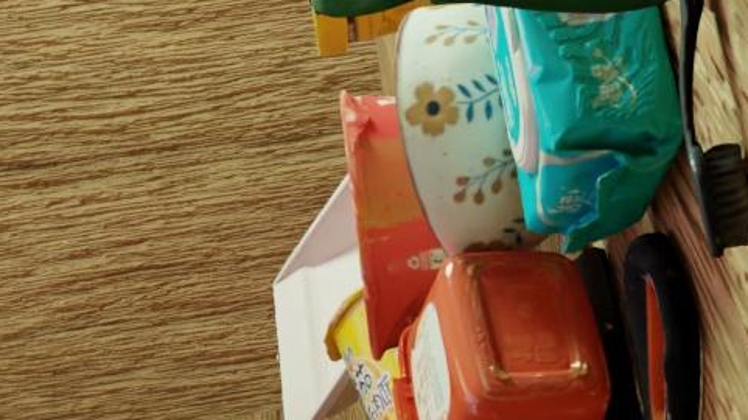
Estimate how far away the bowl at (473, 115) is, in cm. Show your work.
Opposite edges: (425, 6), (489, 249)
Physical span ~ 10.5 cm
Apparent span = sqrt((489 - 425)**2 + (249 - 6)**2) = 251 px
Focal length ~ 1430 px
Distance from the camera = focal length * physical span / apparent span = 1430 * 10.5 / 251 = 59.8 cm
